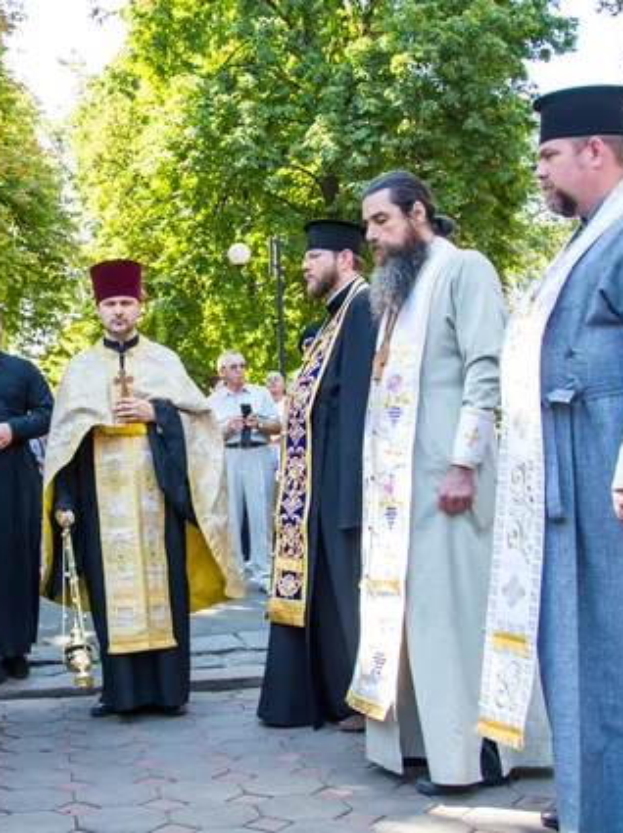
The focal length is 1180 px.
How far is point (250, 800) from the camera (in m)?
4.578
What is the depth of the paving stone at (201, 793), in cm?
474.4
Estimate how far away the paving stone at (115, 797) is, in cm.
475.8
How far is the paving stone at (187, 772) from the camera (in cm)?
511.7
